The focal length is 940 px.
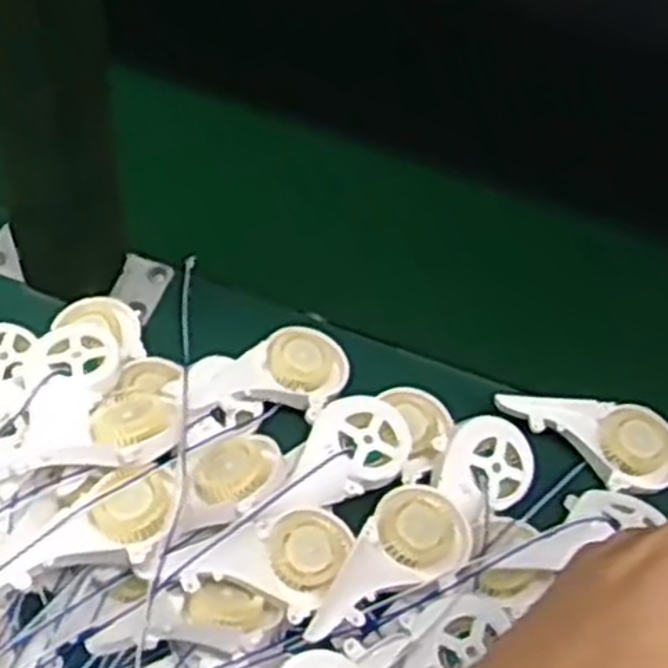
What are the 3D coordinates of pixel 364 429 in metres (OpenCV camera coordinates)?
(0.014, 0.044, 0.442)

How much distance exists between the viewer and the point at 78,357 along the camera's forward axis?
44.2 cm

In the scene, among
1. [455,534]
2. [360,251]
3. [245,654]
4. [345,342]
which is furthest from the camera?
[360,251]

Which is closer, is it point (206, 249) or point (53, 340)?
point (53, 340)

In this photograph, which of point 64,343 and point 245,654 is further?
point 64,343

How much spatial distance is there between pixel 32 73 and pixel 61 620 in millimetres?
220

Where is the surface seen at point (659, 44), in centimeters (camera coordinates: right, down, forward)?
(27.4, -24.4, 80.4)

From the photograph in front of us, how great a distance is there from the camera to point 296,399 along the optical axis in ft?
1.528

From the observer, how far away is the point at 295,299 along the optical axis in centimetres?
78.9

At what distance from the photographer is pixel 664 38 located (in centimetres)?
79.6

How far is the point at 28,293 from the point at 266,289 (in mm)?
310

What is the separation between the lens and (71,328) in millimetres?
458

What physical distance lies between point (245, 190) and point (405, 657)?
17.16 inches

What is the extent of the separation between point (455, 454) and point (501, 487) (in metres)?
0.026

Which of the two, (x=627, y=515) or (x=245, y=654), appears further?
(x=627, y=515)

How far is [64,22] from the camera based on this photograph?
355 mm

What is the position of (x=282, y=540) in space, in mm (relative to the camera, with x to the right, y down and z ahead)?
(-22, 89, 410)

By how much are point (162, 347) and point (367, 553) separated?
14.5cm

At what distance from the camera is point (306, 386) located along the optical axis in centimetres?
47.4

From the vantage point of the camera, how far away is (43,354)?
1.461 ft

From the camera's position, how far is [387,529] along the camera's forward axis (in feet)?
1.373

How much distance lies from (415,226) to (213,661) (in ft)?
1.347

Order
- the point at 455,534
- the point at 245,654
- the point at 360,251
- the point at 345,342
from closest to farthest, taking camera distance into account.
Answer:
the point at 245,654 → the point at 455,534 → the point at 345,342 → the point at 360,251
